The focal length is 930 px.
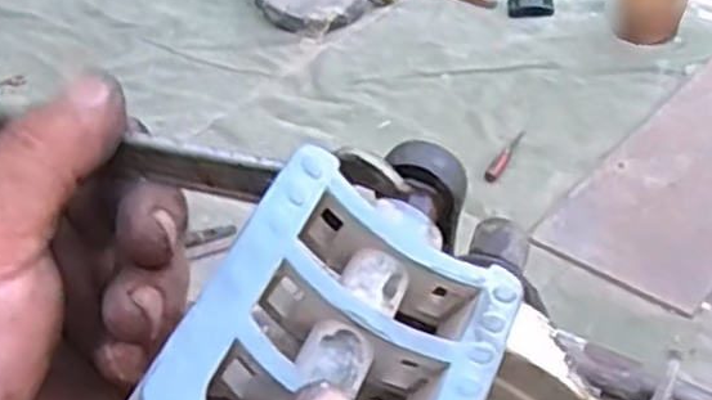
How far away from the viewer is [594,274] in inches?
49.93

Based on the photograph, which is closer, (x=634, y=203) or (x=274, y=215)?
(x=274, y=215)

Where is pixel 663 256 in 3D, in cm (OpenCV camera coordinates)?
(42.6, 7.9, 128.0)

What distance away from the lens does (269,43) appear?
5.780 ft

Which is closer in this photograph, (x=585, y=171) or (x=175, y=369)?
(x=175, y=369)

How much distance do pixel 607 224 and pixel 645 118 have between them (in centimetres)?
24.6

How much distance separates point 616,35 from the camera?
1681 millimetres

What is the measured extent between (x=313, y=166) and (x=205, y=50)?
1602 millimetres

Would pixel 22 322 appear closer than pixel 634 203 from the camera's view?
Yes

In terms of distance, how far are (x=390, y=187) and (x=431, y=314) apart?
0.035 metres

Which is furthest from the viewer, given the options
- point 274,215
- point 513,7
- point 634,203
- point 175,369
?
point 513,7

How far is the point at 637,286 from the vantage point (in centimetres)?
124.7

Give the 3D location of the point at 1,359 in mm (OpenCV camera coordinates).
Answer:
(-85, 38, 220)

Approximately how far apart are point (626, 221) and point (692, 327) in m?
0.199

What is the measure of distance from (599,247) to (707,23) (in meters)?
0.628

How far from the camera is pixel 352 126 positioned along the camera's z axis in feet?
5.071

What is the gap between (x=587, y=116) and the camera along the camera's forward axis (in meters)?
1.515

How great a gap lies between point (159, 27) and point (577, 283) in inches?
39.08

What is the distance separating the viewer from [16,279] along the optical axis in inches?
8.92

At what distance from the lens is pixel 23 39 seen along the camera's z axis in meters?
1.837

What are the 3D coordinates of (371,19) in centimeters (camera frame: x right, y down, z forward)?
(2.9, -33.8, 178.4)

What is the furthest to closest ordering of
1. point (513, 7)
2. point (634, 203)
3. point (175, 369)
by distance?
1. point (513, 7)
2. point (634, 203)
3. point (175, 369)

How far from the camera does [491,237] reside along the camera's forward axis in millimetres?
443
